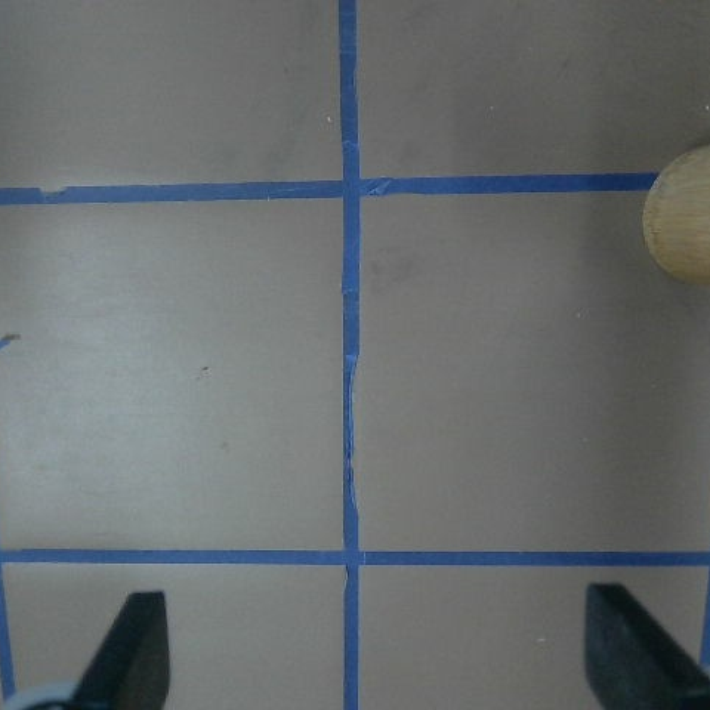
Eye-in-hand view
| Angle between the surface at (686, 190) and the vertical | 1 deg |
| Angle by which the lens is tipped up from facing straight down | 11 deg |
